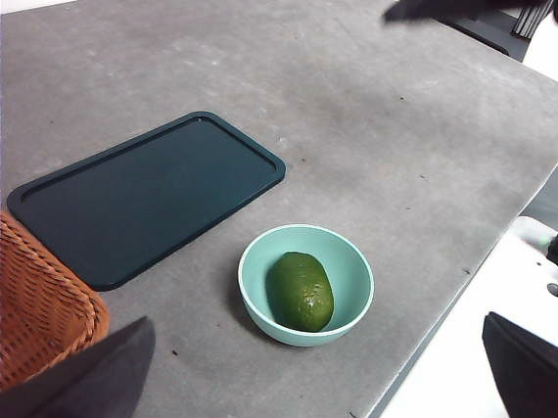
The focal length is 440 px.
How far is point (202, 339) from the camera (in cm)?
39.2
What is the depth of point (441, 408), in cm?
39.0
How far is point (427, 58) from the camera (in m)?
0.872
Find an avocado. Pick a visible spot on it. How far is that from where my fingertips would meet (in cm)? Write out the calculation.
Where the fingertips would meet: pixel (324, 326), depth ≈ 12.3 cm
Avocado: pixel (300, 291), depth ≈ 38.9 cm
Ahead = object depth − fingertip depth = 38.9 − 12.3 = 26.6 cm
Right of the fingertips ≈ -1.9 cm
Down from the fingertips ≈ 3.3 cm
Straight-line distance = √(ahead² + right² + down²) = √(26.6² + (-1.9)² + 3.3²) = 26.9 cm
